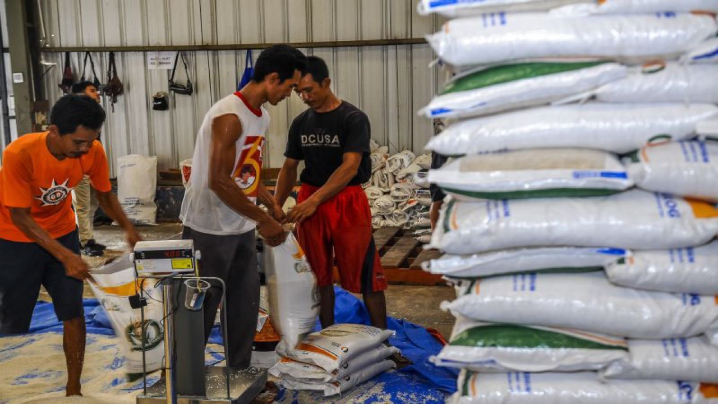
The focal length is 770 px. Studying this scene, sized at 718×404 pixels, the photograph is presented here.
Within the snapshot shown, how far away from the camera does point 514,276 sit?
251 centimetres

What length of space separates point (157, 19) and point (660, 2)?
9.26 metres

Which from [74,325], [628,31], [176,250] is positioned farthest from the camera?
[74,325]

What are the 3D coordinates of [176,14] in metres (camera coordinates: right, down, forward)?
(-2.49, -2.56, 10.55)

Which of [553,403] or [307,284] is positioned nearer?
[553,403]

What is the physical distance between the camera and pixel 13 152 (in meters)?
3.76

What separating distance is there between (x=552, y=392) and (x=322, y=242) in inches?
97.1

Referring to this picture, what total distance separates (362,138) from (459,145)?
214 centimetres

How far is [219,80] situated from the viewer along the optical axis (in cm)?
1040

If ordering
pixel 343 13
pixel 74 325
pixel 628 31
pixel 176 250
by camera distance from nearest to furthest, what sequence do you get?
pixel 628 31
pixel 176 250
pixel 74 325
pixel 343 13

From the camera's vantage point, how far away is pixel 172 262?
3088 millimetres

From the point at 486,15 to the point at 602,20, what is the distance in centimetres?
35

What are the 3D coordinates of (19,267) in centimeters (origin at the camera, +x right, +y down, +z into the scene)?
(-173, 34, 395)

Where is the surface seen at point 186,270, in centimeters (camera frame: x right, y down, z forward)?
(-69, 28, 310)

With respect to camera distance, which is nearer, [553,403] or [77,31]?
[553,403]

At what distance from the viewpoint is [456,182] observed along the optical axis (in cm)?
246

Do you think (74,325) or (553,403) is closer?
(553,403)

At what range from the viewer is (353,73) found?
1001 cm

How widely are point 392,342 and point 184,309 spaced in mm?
1899

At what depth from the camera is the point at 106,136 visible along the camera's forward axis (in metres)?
10.9

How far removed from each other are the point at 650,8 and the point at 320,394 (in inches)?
104

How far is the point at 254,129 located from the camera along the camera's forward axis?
13.1ft

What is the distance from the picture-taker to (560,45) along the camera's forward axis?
2352 millimetres
